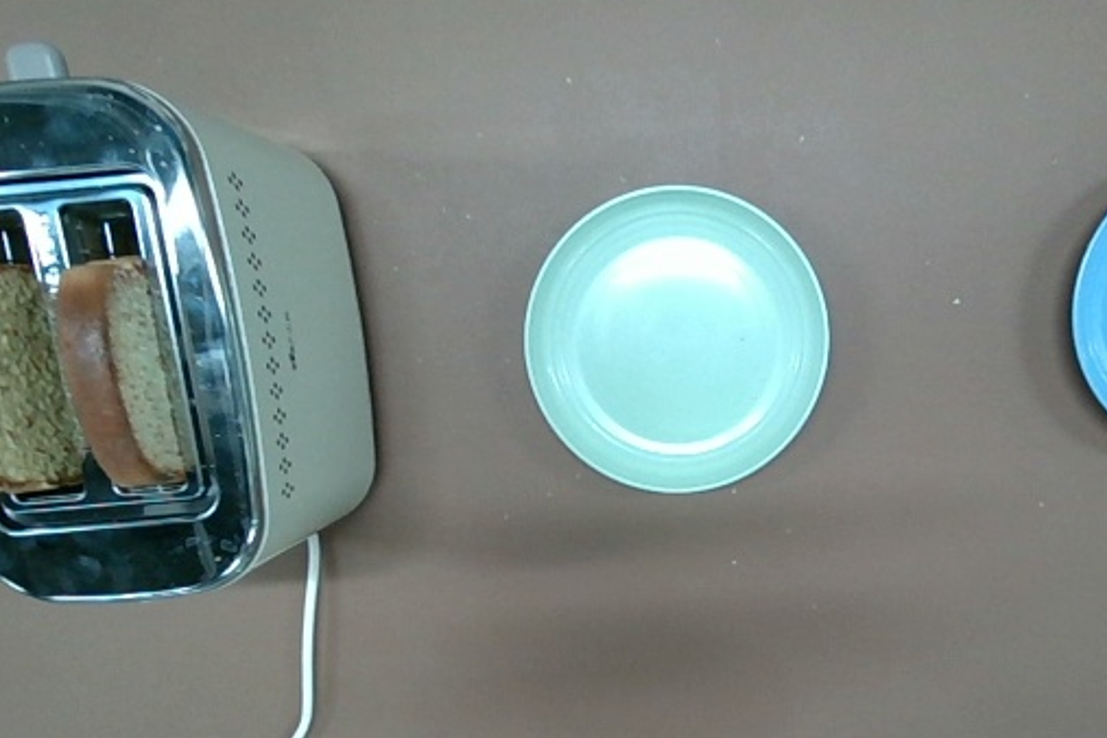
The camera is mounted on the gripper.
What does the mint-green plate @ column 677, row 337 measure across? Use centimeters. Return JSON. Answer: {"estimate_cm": 20.0}
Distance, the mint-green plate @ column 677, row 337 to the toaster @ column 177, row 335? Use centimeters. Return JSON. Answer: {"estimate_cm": 29.6}
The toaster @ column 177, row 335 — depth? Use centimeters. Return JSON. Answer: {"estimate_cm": 40.0}
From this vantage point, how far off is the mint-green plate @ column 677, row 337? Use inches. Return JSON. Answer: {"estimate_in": 22.5}
